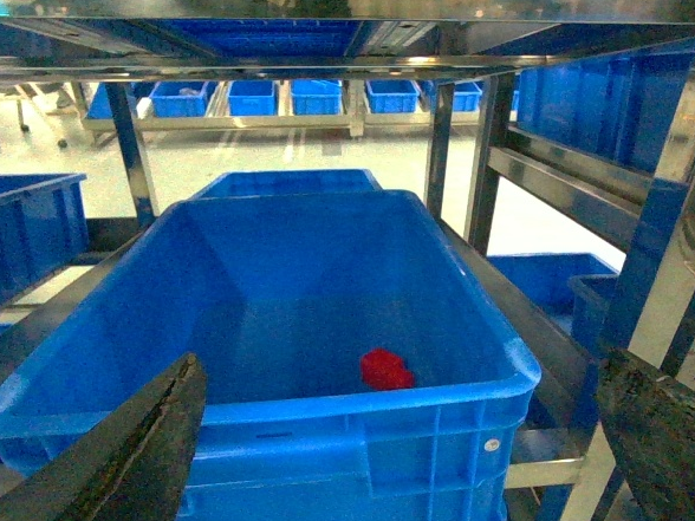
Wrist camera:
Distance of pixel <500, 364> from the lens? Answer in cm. Approximately 31.0 cm.
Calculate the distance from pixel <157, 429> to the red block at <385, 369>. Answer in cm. Approximately 44.7 cm.
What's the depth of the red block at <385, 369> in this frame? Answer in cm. Approximately 51.3 cm.
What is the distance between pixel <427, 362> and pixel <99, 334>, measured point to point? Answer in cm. Approximately 33.4 cm.
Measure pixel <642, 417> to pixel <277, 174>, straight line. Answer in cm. Approximately 106.6 cm.
